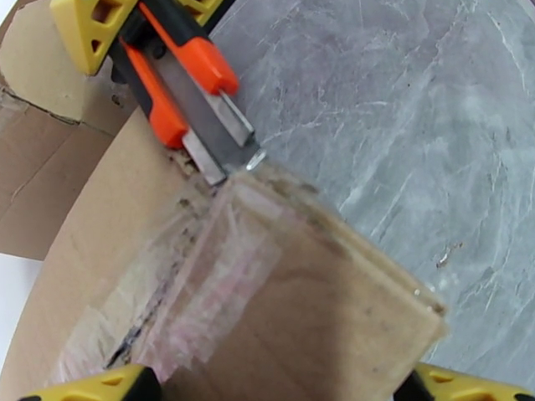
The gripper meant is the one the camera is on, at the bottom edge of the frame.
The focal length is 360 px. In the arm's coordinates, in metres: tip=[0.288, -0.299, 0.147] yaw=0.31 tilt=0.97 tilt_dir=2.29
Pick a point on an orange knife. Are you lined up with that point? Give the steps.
Orange knife: at (215, 68)
Where the gripper would land if lowered straight down: (287, 384)
Error right in the picture ~ -0.003 m
Error up in the picture ~ 0.084 m
Picture right, in the arm's axes = (cos(yaw), sin(yaw)) = (cos(0.31), sin(0.31)) = (0.952, 0.305)
Picture up, in the arm's axes = (-sin(yaw), cos(yaw)) = (-0.305, 0.952)
Move = error right * picture right + error up * picture up = -0.003 * (0.952, 0.305) + 0.084 * (-0.305, 0.952) = (-0.028, 0.079) m
Goal = tip + move = (0.288, -0.299) + (-0.028, 0.079) = (0.260, -0.220) m
Distance to move = sqrt((-0.028)**2 + 0.079**2) = 0.084 m
Lined up (within 0.02 m)? 0.084 >= 0.02, so no
